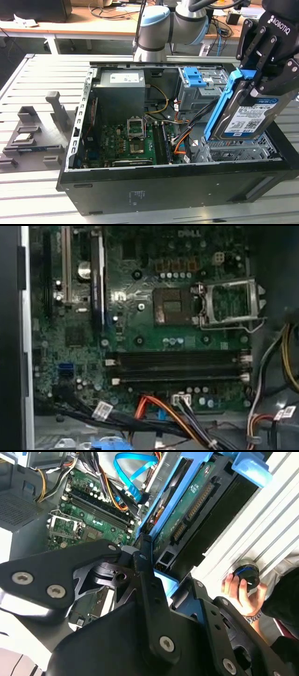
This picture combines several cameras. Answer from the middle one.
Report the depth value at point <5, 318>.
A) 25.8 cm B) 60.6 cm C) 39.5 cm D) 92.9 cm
A

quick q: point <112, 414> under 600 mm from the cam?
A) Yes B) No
A

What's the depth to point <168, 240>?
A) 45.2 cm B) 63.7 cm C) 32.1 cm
A

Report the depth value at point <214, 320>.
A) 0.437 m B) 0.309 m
A

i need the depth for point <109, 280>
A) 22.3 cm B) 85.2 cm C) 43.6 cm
C

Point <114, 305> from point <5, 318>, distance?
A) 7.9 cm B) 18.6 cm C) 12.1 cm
B

